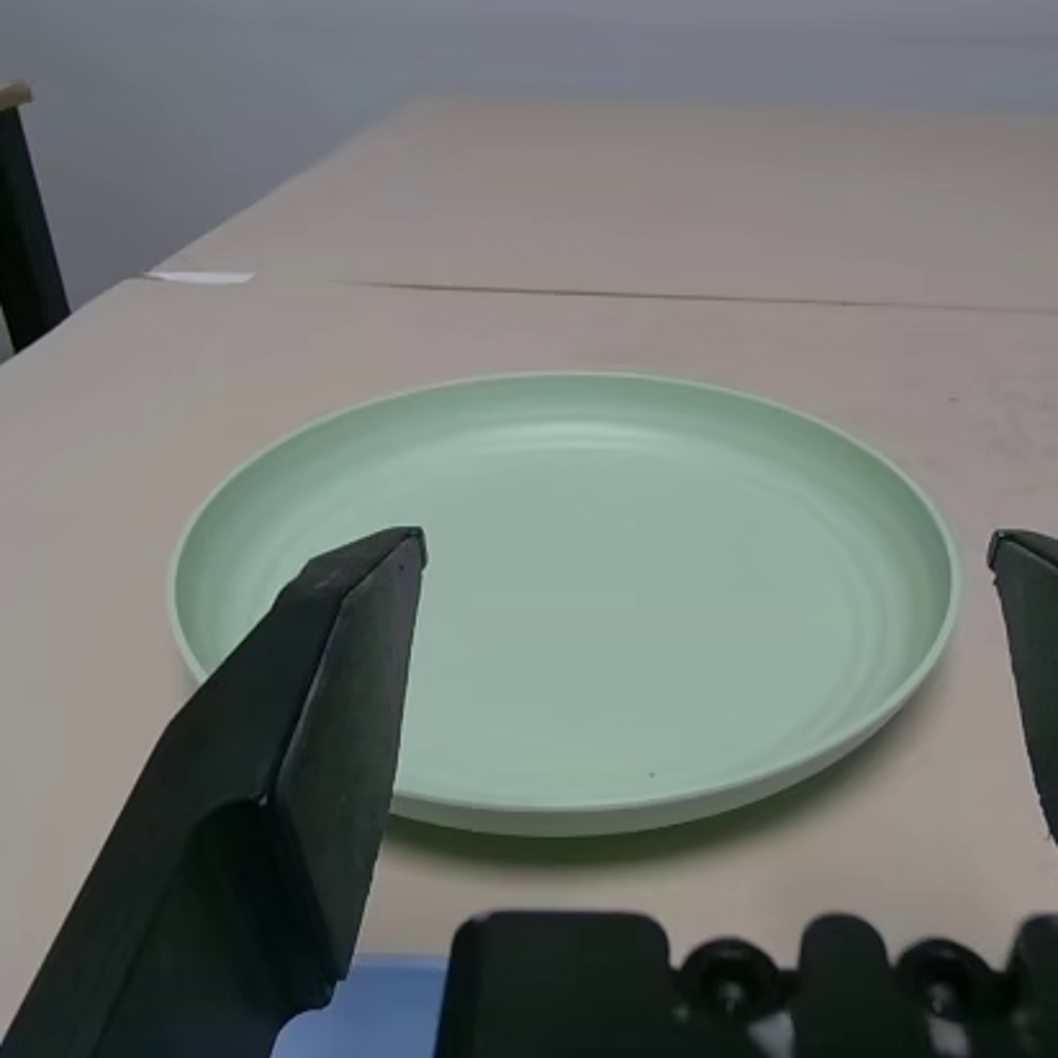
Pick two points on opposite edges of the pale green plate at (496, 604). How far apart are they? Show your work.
Physical size ≈ 17.7 cm
Edges: (170, 604), (956, 604)
Apparent size = 956 - 170 = 786 px
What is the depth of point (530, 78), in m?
1.18
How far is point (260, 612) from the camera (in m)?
0.25
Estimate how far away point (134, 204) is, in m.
1.42
